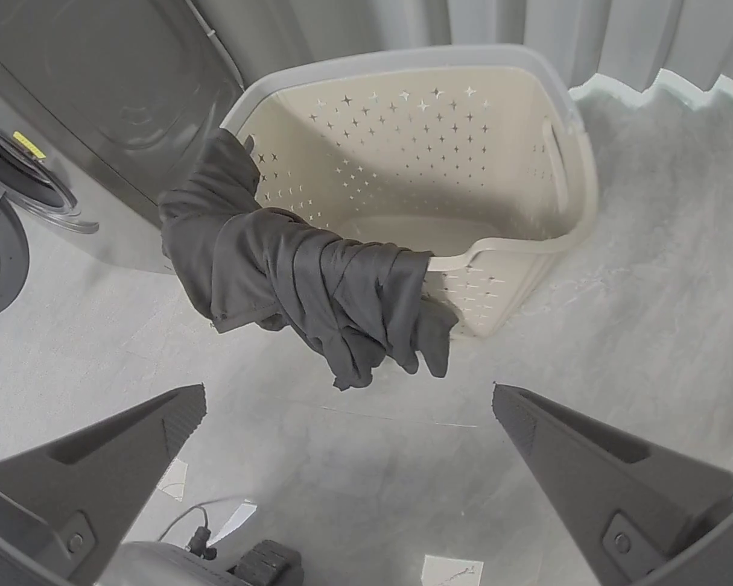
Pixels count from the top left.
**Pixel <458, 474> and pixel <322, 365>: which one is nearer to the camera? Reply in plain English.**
The closer one is pixel <458, 474>.

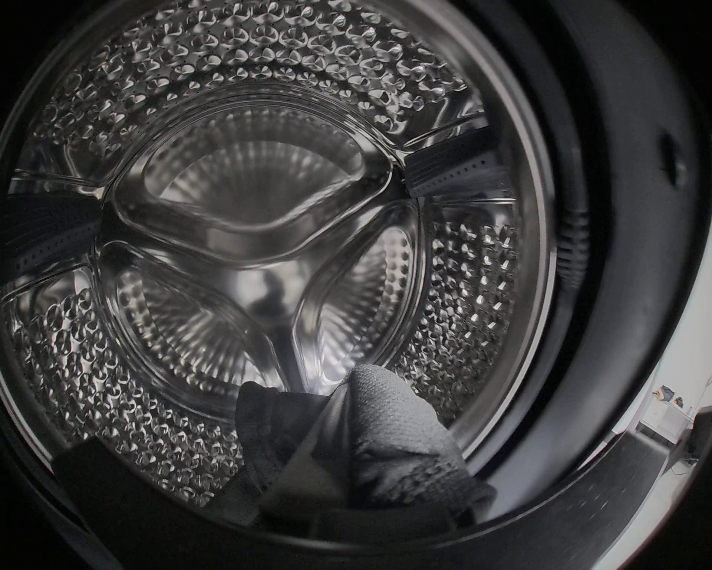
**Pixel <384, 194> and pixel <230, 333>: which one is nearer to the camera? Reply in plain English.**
The closer one is pixel <230, 333>.

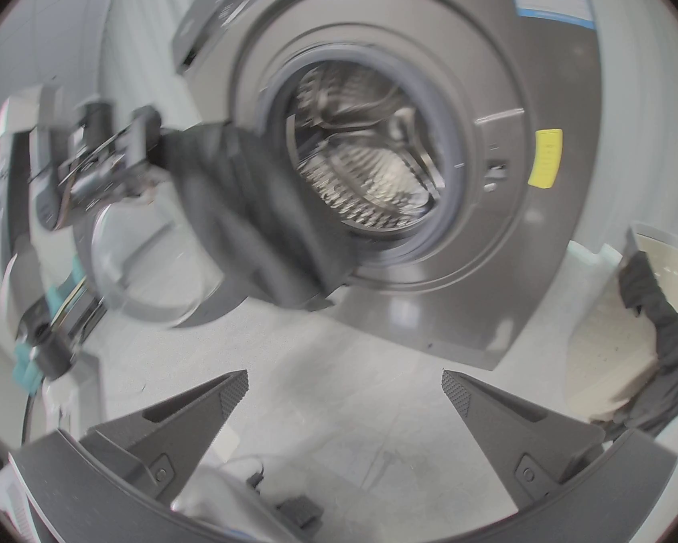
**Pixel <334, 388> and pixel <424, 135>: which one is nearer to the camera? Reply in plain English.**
The closer one is pixel <424, 135>.

